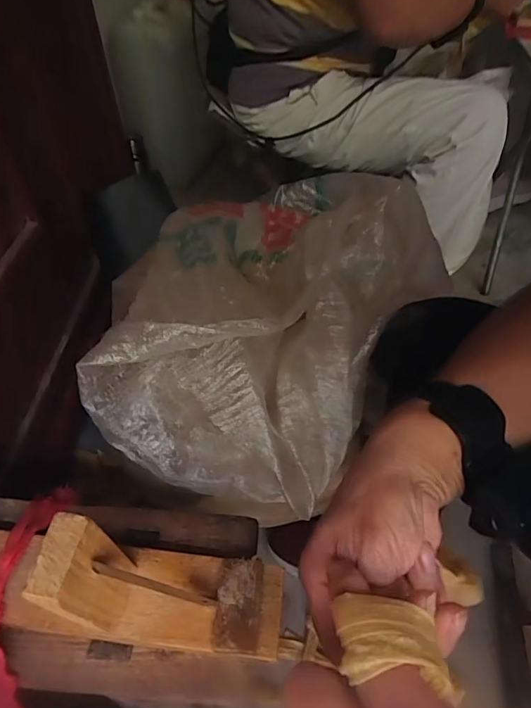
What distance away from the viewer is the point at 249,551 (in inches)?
13.39

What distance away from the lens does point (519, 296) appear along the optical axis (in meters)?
0.331

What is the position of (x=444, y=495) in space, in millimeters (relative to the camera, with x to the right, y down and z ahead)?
(107, 84, 258)

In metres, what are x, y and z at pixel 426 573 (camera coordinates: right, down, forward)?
(0.082, 0.112, 0.217)

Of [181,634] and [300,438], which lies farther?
[300,438]

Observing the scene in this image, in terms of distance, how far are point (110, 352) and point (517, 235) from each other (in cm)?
142.3

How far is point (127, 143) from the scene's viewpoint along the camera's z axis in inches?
47.82

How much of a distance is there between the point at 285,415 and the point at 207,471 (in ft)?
0.321

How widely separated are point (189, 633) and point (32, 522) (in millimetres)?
155

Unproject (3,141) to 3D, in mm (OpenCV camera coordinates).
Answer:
(-375, -302, 659)

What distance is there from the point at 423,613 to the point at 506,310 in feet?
0.770

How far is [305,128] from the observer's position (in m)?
0.896

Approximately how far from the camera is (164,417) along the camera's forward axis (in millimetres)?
427

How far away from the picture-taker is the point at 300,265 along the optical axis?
1.528 feet

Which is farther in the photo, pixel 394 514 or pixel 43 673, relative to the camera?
pixel 43 673

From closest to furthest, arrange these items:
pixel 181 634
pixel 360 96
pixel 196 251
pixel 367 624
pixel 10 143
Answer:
pixel 367 624 < pixel 181 634 < pixel 196 251 < pixel 10 143 < pixel 360 96

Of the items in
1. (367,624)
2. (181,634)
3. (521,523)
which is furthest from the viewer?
(521,523)

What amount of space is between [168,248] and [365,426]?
0.291 metres

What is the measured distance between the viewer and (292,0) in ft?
2.756

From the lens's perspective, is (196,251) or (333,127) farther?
(333,127)

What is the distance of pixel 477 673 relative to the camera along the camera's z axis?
0.565 metres

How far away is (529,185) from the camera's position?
4.665ft

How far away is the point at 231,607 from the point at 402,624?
14.9 cm
